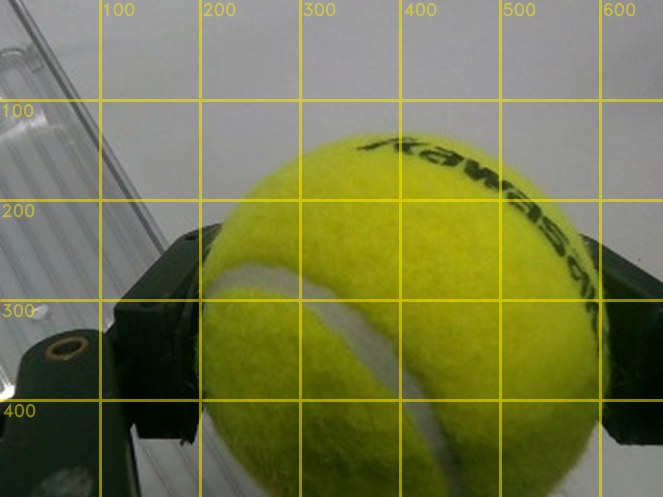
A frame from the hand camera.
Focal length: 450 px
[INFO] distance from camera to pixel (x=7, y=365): 17.3 cm
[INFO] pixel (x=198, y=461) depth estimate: 17.6 cm
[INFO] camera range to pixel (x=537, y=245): 4.7 cm
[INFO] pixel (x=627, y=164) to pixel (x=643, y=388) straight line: 26.1 cm
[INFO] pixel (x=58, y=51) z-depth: 22.4 cm
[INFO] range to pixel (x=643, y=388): 7.3 cm
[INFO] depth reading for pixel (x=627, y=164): 28.2 cm
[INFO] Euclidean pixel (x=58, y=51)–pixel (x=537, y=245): 25.7 cm
